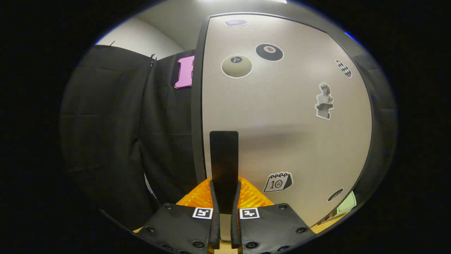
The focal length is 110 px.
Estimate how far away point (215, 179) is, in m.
0.108
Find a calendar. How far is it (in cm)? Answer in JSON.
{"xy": [278, 182], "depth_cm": 13.1}
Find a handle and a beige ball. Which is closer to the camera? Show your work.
Handle: pixel (224, 160), depth ≈ 10.6 cm
Beige ball: pixel (236, 66), depth ≈ 13.0 cm
Depths: 10.6 < 13.0
Closer: handle
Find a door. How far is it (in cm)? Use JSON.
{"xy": [282, 134], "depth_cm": 12.7}
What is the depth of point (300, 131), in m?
0.122
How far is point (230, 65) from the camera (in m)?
0.131
